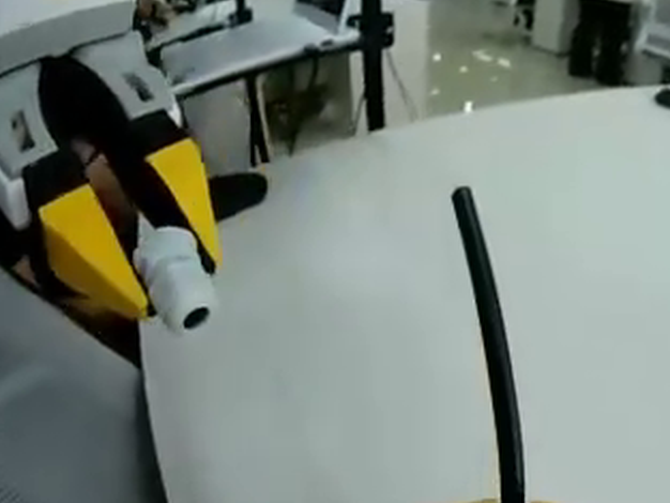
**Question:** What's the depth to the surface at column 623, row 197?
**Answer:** ~448 mm

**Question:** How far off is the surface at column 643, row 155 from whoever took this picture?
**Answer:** ~528 mm

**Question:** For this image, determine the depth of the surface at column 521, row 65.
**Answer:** ~3355 mm

